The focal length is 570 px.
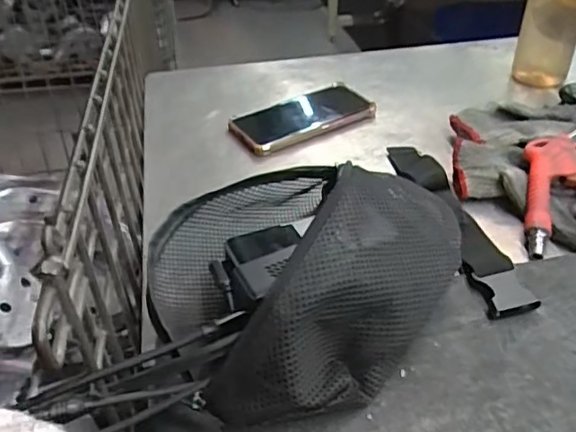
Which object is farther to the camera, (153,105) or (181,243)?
(153,105)

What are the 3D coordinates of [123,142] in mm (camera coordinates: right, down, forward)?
(-156, -70, 546)

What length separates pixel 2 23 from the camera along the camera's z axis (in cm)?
214.5

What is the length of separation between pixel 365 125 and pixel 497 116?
0.150 meters

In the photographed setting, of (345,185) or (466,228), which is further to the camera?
(466,228)

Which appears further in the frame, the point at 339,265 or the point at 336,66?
the point at 336,66

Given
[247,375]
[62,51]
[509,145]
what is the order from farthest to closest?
[62,51], [509,145], [247,375]

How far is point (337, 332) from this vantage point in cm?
36.1

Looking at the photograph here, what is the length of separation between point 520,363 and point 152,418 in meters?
0.247

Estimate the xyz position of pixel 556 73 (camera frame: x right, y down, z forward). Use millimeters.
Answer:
(352, -186, 737)

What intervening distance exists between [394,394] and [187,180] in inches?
13.46

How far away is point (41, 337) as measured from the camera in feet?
0.913

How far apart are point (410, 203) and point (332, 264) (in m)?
0.117

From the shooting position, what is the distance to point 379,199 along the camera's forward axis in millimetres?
432

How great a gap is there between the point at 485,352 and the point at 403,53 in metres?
0.564

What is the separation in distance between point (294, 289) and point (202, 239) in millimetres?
155

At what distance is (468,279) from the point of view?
451mm

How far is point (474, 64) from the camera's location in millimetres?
797

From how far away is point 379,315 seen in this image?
1.214 feet

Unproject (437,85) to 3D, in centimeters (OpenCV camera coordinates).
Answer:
(19.9, -17.4, 75.4)

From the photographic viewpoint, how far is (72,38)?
2286 mm

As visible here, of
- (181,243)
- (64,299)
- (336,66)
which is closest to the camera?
(64,299)

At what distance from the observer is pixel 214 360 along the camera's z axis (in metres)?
0.360
